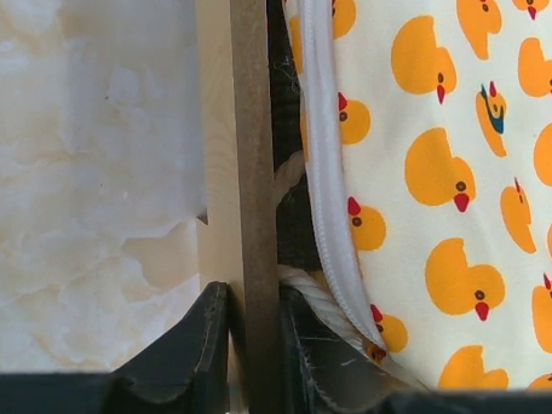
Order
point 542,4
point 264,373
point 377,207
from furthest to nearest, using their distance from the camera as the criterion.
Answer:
point 542,4, point 377,207, point 264,373

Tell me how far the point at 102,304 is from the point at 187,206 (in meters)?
0.06

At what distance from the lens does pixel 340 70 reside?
145 mm

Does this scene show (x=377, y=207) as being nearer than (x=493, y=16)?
Yes

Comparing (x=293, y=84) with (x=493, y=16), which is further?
(x=493, y=16)

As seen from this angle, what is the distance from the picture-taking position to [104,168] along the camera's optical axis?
20.9 centimetres

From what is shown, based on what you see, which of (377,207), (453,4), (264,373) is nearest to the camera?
(264,373)

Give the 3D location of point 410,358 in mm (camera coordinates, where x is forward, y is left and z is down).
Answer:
(140, -40, 45)

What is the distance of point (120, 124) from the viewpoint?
210 millimetres

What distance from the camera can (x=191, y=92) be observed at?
21.8 centimetres

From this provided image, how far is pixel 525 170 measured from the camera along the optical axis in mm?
182

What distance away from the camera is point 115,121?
0.21 metres

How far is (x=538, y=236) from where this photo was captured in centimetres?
17.8

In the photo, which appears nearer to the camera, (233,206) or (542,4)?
(233,206)

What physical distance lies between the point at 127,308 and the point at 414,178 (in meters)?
0.14

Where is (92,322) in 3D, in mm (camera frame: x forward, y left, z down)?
(211, 85, 53)

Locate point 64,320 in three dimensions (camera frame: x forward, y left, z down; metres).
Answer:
(0.207, 0.096, 0.051)

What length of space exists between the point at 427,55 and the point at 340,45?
0.03 meters

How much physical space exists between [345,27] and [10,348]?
0.19 metres

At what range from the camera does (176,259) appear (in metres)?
0.22

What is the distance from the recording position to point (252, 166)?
0.367ft

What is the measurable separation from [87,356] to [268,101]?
0.16 metres

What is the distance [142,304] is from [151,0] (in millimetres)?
138
